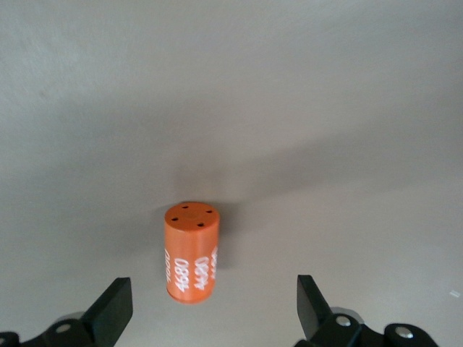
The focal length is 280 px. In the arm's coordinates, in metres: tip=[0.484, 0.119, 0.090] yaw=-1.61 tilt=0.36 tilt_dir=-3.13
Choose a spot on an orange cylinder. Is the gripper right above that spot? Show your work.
Orange cylinder: pixel (190, 222)
Going straight down, the gripper lands at: (219, 207)
Gap right in the image: about -0.023 m
Gap up in the image: about -0.003 m
Image right, in the arm's axes = (cos(yaw), sin(yaw)) = (cos(-1.61), sin(-1.61)) = (-0.039, -0.999)
Image up, in the arm's axes = (-sin(yaw), cos(yaw)) = (0.999, -0.039)
Move = gap right * image right + gap up * image up = -0.023 * (-0.039, -0.999) + (-0.003) * (0.999, -0.039) = (-0.002, 0.023) m
New position = tip + move = (0.484, 0.119) + (-0.002, 0.023) = (0.482, 0.142) m
Length of the move = sqrt((-0.002)^2 + 0.023^2) = 0.023 m
Lined up (within 0.02 m)? 0.023 >= 0.02, so no
